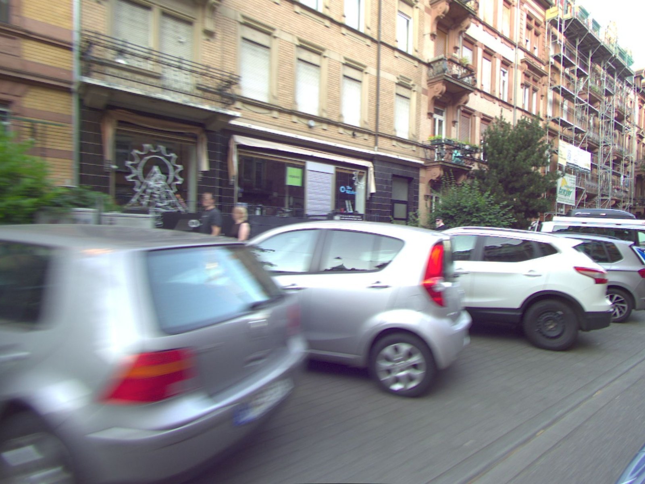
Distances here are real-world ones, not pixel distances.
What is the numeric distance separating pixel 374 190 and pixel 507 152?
6.73 metres

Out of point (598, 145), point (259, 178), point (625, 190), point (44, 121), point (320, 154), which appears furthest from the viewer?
point (625, 190)

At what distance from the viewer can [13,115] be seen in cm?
846

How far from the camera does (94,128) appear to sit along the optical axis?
10.1m

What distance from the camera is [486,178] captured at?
1665 cm

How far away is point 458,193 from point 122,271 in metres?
16.2

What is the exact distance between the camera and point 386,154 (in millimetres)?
16261

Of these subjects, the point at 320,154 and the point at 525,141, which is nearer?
the point at 320,154

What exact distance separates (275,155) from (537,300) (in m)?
9.84

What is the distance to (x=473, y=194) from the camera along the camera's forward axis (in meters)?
19.4

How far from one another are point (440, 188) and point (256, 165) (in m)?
8.57

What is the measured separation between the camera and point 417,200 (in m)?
17.8

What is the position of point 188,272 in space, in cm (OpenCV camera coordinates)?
(-78, 17, 238)

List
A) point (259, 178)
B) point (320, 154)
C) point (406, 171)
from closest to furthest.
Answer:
1. point (320, 154)
2. point (406, 171)
3. point (259, 178)

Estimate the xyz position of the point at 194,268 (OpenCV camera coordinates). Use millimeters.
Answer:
(-810, 162, 2584)

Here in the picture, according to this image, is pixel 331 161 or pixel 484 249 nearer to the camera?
pixel 484 249

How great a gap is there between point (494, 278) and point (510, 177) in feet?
41.0

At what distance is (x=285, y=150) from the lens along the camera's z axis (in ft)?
44.7

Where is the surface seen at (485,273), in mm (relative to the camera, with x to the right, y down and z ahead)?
(2338, 431, 5633)

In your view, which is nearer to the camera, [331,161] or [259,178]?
[331,161]

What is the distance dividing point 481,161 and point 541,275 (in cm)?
1349

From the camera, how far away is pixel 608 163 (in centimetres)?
3041

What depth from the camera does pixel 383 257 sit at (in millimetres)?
3869
